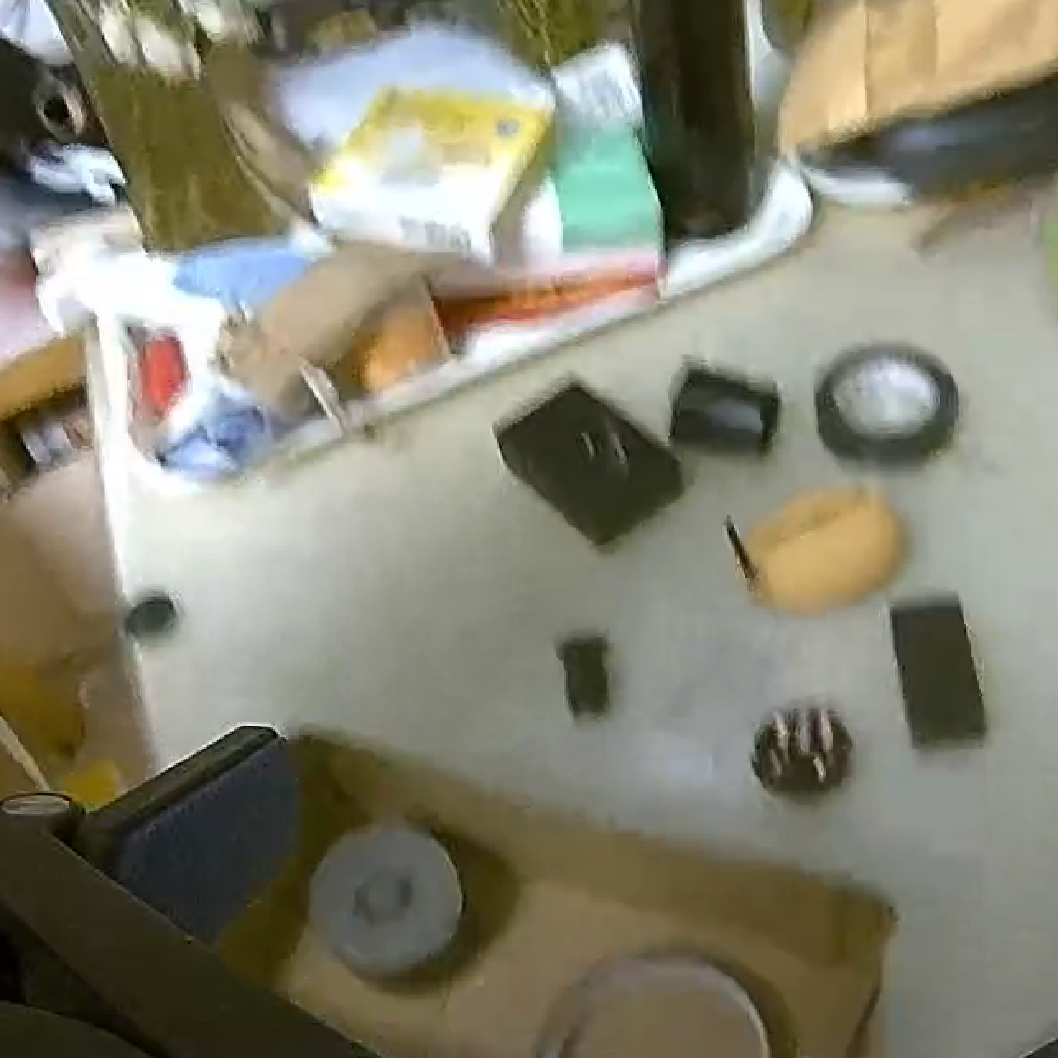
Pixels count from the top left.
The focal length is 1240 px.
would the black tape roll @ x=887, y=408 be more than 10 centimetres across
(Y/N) N
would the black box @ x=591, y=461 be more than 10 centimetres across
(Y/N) N
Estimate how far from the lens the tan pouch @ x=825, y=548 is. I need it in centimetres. 52.4 centimetres
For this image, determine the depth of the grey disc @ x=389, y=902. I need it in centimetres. 41.9 centimetres
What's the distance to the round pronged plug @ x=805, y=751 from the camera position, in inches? 18.9 inches
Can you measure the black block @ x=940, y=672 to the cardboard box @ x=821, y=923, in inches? 5.5 inches
